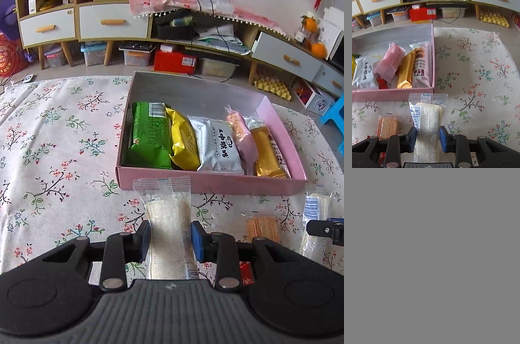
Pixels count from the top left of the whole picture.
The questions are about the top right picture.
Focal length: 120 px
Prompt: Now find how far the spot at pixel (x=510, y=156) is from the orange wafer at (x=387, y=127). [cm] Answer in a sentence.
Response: Taking depth into account, the orange wafer at (x=387, y=127) and the spot at pixel (x=510, y=156) are 18 cm apart.

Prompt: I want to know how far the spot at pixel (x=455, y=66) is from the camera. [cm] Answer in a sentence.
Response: By my estimate, the spot at pixel (x=455, y=66) is 26 cm from the camera.

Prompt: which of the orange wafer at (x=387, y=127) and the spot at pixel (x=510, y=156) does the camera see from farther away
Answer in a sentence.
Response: Between the orange wafer at (x=387, y=127) and the spot at pixel (x=510, y=156), the greater distance from the camera belongs to the orange wafer at (x=387, y=127).

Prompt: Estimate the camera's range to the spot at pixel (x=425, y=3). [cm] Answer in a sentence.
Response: By my estimate, the spot at pixel (x=425, y=3) is 86 cm from the camera.

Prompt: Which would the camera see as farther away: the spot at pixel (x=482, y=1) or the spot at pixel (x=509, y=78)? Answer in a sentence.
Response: From the camera's viewpoint, the farther of the spot at pixel (x=482, y=1) and the spot at pixel (x=509, y=78) is the spot at pixel (x=482, y=1).

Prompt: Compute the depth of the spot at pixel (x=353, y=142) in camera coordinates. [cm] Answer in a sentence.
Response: The camera depth at the spot at pixel (x=353, y=142) is 18 cm.

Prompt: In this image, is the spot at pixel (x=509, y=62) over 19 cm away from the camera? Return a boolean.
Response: True

